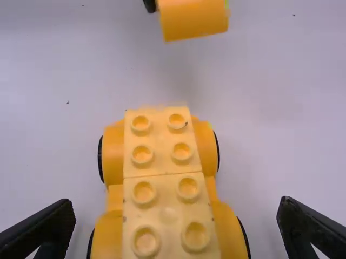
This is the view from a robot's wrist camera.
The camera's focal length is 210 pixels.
[request] in gripper-cam coordinates, is the car seen at (163, 189) an up move or a down move?
[reply] up
[request] What lateral offset separates the car seen at (163, 189) from the gripper's fingertips, in centimeters?
[reply] 0.5 centimeters to the left
